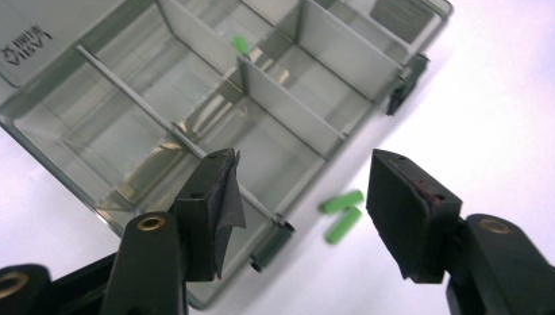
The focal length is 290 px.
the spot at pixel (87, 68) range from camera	17.8 cm.
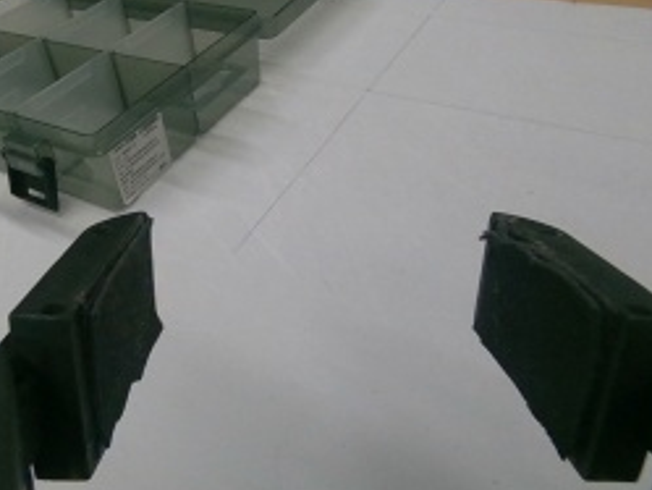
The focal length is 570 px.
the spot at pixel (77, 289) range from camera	7.2 cm.
